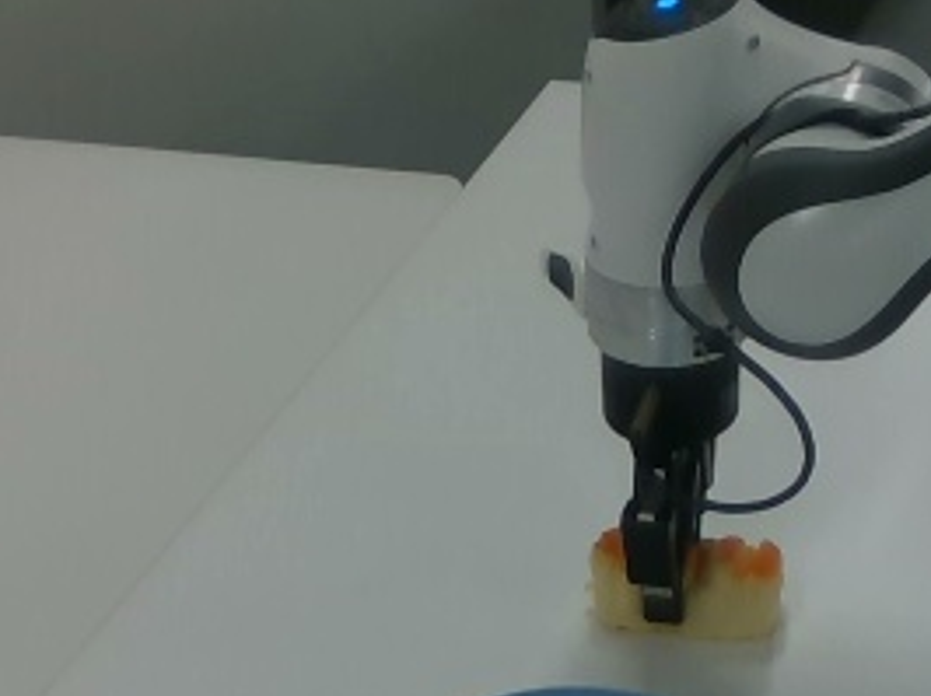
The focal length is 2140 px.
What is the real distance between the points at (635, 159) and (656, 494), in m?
0.193
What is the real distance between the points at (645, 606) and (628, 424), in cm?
12.5
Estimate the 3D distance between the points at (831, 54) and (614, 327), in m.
0.172
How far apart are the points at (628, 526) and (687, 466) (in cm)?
5.5
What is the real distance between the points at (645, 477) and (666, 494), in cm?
1.5
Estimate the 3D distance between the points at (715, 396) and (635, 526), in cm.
8.0
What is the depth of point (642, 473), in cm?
114.8
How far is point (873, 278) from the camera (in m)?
0.941
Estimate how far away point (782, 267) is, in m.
0.944
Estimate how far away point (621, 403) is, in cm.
113.2
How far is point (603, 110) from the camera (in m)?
1.024
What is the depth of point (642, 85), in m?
1.005
